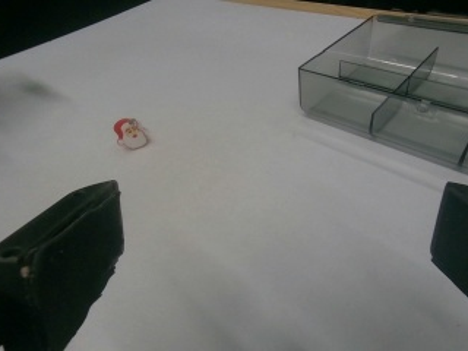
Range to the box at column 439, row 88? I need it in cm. 26 centimetres
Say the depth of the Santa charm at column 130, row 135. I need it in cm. 26 centimetres
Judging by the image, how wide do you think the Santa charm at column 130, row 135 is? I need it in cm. 2 centimetres
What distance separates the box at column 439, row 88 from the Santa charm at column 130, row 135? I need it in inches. 10 inches
